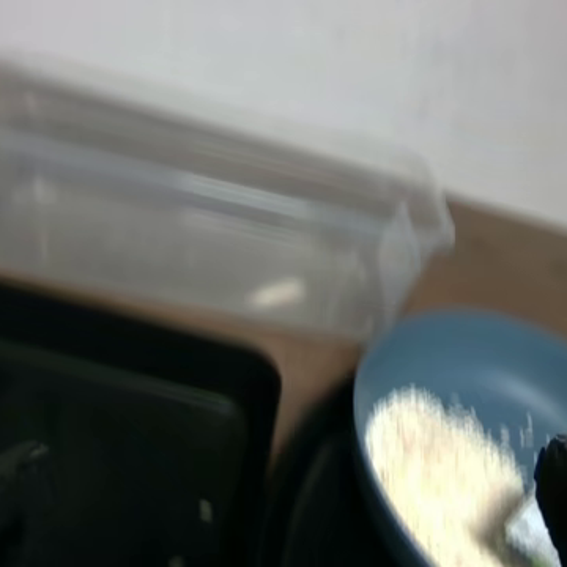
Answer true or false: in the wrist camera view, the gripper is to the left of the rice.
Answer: True
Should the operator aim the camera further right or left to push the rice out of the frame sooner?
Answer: Left
